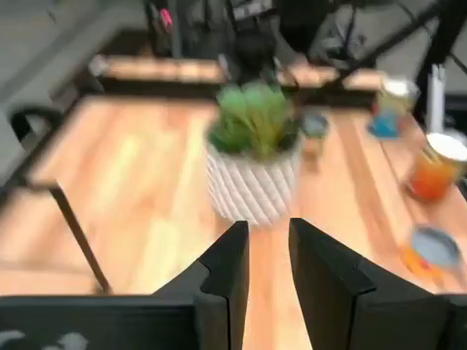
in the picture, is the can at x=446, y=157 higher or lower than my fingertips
Higher.
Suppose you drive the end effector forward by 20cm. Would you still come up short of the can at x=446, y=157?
Yep.
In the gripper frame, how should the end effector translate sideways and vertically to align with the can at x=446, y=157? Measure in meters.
Right by 0.279m and down by 0.065m.
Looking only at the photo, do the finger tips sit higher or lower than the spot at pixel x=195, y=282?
Higher.
